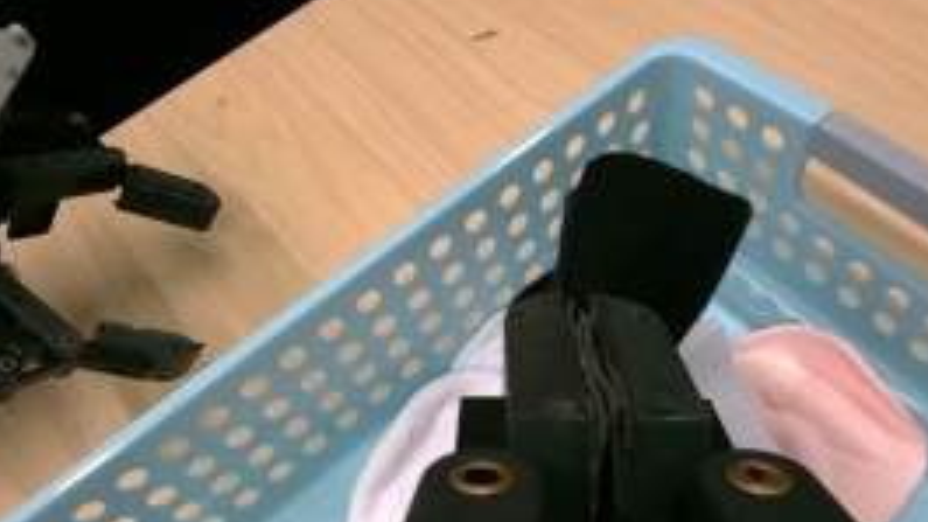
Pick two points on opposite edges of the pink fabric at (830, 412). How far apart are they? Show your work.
True span: about 7.3 cm
Endpoints: (752, 334), (911, 492)
Apparent span = sqrt((911 - 752)^2 + (492 - 334)^2) = 224 px
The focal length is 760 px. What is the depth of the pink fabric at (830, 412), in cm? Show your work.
Depth = focal length * true span / apparent span = 760 * 7.3 / 224 = 24.8 cm
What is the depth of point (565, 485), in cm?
8.0
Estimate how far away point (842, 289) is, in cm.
27.2
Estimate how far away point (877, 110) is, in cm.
34.3
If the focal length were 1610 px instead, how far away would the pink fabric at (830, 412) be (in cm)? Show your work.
Depth = focal length * true span / apparent span = 1610 * 7.3 / 224 = 52.5 cm
